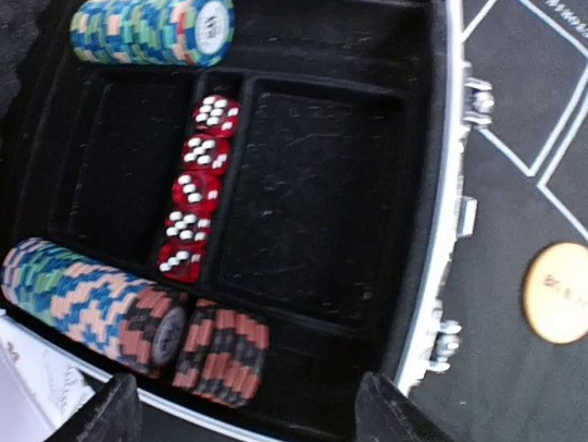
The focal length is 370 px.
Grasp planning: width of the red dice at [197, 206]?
Around 2 centimeters.
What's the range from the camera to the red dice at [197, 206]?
Around 16 centimeters.
